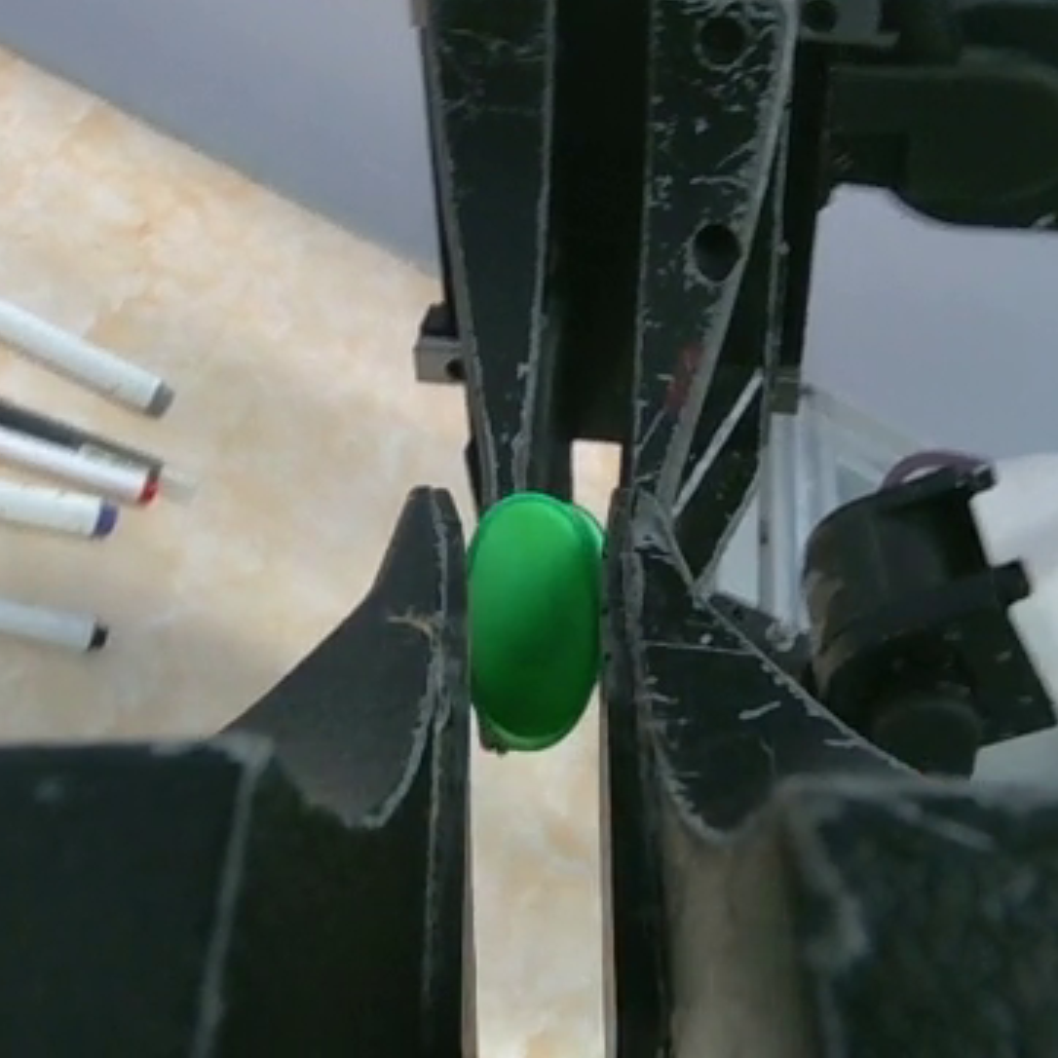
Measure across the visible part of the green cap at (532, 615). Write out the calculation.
Physical span ≈ 2.6 cm
Opposite edges: (527, 750), (538, 493)
Apparent span = sqrt((538 - 527)^2 + (750 - 493)^2) = 257 px
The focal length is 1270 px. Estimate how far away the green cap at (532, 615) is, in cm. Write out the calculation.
Distance = focal length * physical span / apparent span = 1270 * 2.6 / 257 = 12.8 cm
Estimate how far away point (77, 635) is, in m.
0.40
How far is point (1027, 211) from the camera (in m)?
0.29
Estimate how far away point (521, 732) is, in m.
0.13
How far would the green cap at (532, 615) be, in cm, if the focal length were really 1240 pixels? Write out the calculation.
Distance = focal length * physical span / apparent span = 1240 * 2.6 / 257 = 12.5 cm
